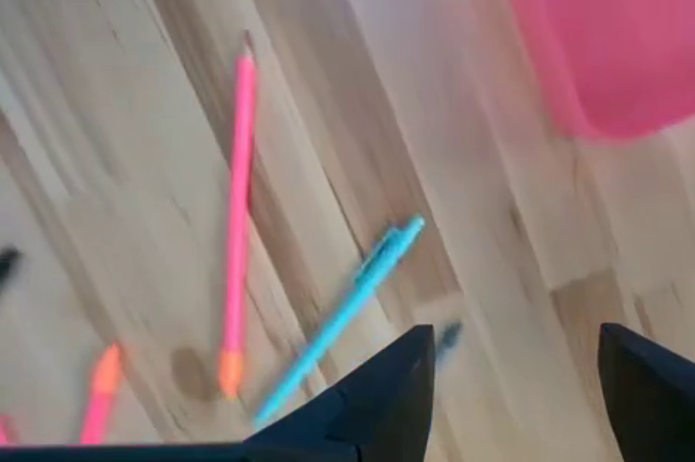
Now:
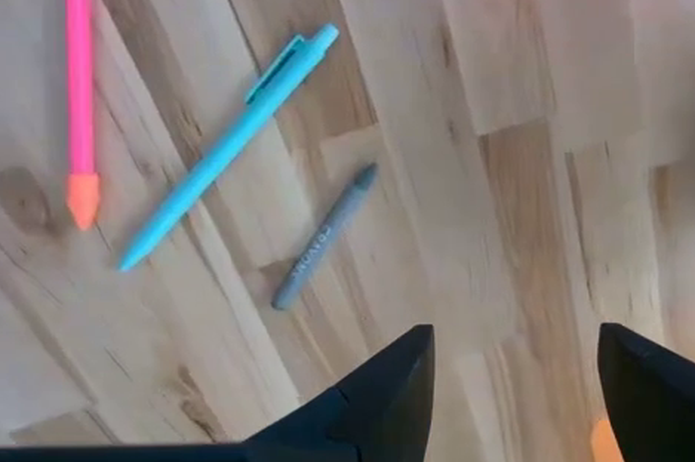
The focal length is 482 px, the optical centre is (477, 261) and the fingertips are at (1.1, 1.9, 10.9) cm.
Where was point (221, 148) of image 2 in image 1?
[333, 322]
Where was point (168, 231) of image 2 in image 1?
[290, 393]
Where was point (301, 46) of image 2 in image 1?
[395, 235]
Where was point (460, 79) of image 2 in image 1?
[529, 246]
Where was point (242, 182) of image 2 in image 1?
[349, 347]
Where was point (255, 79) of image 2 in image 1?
[360, 265]
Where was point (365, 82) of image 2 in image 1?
[448, 257]
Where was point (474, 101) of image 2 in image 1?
[544, 262]
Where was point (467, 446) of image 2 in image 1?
out of view
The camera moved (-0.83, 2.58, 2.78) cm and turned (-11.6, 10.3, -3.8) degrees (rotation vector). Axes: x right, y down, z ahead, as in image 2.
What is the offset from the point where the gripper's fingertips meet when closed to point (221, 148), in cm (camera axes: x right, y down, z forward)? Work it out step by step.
In image 1: (333, 322)
Lens distortion: small
Without the rotation = (333, 322) rotated by (11.6, -10.3, 3.8) degrees = (232, 211)
Disparity in y = 211 - 148 = 63 px
Pixels from centre = 211 - 261 = -50 px
Depth = (focal length * move down - pixels from centre * move ahead) / disparity = (482 * 2.58 - (-50) * 2.78) / 63 = (1243.56 - (-139)) / 63 = 1382.56 / 63 = 21.9 cm
Right of the camera ~ -11.8 cm
Down from the camera ~ -5.2 cm
From the fingertips = (right, down, depth) - fingertips = (-11.8, -5.2, 21.9) - (1.1, 1.9, 10.9) = (-12.9, -7.1, 11.0) cm
Between the fingers? no
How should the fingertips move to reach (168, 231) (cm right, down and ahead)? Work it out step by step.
In image 1: (290, 393)
Lens distortion: small
Without the rotation = (290, 393) rotated by (11.6, -10.3, 3.8) degrees = (184, 283)
Disparity in y = 283 - 231 = 52 px
Pixels from centre = 283 - 261 = 22 px
Depth = (focal length * move down - pixels from centre * move ahead) / disparity = (482 * 2.58 - 22 * 2.78) / 52 = (1243.56 - 61.16) / 52 = 1182.4 / 52 = 22.7 cm
Right of the camera ~ -14.8 cm
Down from the camera ~ -1.4 cm
From the fingertips = (right, down, depth) - fingertips = (-14.8, -1.4, 22.7) - (1.1, 1.9, 10.9) = (-15.9, -3.3, 11.8) cm
Between the fingers? no
